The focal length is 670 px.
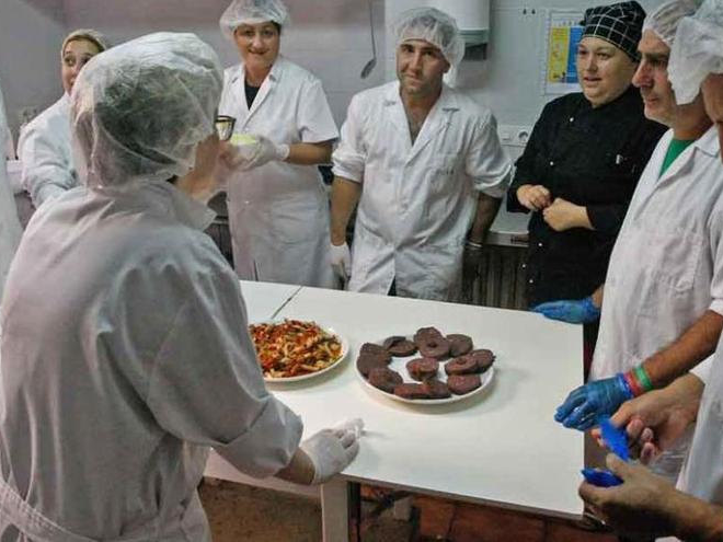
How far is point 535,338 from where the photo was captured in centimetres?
182

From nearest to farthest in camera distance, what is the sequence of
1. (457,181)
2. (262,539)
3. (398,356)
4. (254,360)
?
(254,360)
(398,356)
(262,539)
(457,181)

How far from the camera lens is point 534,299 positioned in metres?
2.40

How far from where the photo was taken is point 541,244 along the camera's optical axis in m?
2.28

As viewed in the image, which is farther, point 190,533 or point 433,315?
point 433,315

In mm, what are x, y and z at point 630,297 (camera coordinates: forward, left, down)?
(1667, -671, 65)

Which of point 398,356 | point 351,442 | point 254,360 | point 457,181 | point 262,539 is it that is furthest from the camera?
point 457,181

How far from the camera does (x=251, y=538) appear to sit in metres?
2.13

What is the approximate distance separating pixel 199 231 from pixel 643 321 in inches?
45.1

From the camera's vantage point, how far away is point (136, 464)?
105 centimetres

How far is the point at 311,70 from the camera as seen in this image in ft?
11.2

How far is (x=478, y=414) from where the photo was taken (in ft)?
4.90

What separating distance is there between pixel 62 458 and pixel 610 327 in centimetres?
132

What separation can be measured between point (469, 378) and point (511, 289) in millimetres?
1749

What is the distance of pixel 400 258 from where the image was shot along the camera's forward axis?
2.59 m

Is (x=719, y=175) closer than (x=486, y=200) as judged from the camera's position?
Yes

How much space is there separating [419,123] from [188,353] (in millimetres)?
1785

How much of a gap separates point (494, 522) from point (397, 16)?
211 centimetres

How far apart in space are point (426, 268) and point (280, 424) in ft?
5.05

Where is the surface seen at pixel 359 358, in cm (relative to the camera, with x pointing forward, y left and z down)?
(165, 0, 22)

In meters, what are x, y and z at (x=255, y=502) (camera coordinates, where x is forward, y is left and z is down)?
(2.28, 0.36, 0.78)

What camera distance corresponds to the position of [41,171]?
2.37 meters

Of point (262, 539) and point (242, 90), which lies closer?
point (262, 539)
